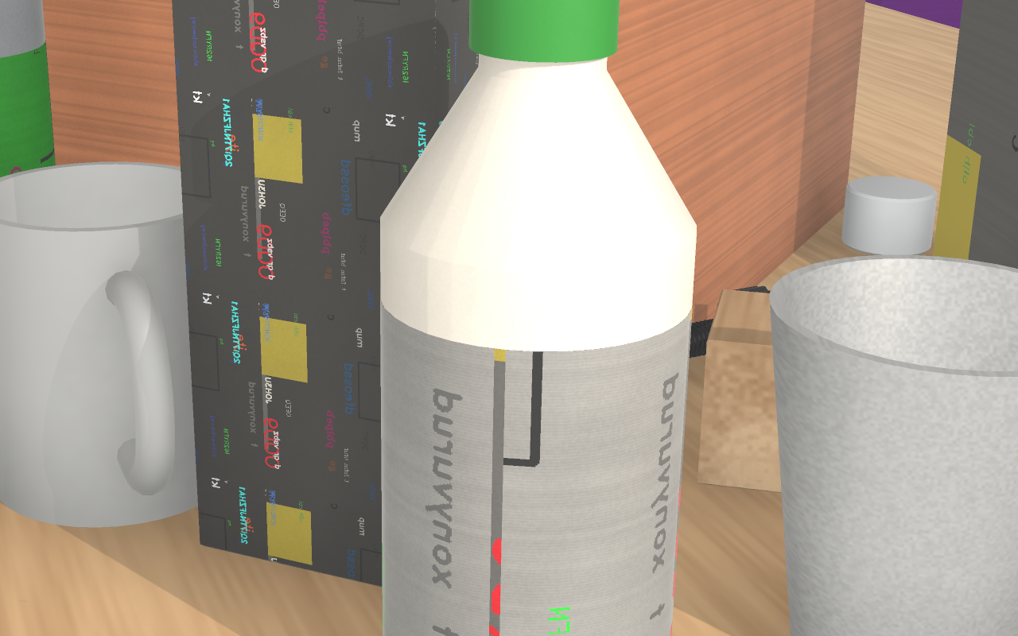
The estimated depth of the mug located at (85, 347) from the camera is 43.2 centimeters.
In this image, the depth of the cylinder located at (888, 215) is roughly 68.3 centimeters.
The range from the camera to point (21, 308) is 43.1 centimeters.
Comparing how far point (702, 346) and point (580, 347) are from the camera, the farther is point (702, 346).
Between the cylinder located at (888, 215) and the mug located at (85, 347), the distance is 37.3 centimeters.
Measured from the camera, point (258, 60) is 38.6 centimeters away.
